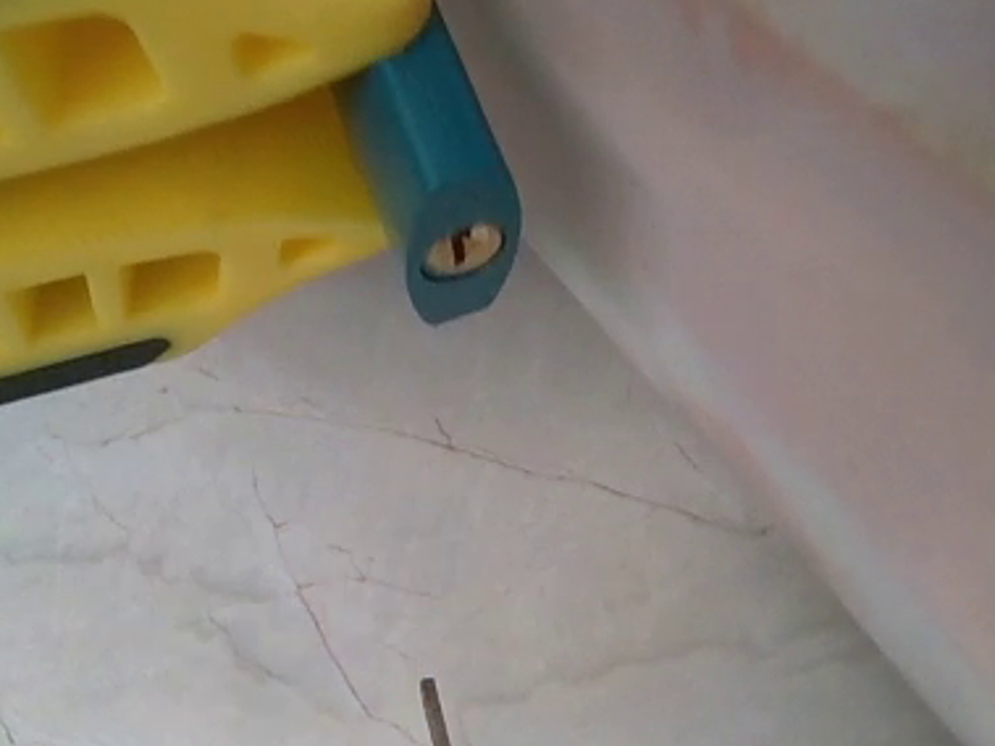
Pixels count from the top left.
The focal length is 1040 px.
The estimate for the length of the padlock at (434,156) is 1.0 inches.
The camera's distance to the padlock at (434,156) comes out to 3.4 inches.
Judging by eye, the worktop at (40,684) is 8.6 inches from the camera.
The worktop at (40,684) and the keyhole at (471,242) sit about 6.5 inches from each other.
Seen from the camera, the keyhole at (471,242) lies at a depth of 3.8 inches.
